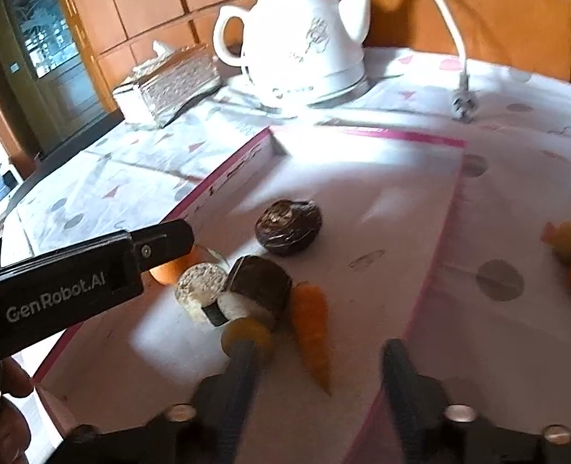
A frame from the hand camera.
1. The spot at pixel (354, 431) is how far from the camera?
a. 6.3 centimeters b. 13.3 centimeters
b
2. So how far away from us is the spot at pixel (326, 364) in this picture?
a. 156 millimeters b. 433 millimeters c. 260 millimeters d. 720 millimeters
a
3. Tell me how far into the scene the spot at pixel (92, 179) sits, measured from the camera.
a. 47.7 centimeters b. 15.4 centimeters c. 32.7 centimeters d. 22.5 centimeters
a
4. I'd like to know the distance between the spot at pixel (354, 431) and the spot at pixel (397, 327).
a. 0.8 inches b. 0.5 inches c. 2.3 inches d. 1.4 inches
c
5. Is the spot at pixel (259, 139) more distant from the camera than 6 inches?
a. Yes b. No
a
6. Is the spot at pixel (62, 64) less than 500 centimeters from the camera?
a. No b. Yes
b
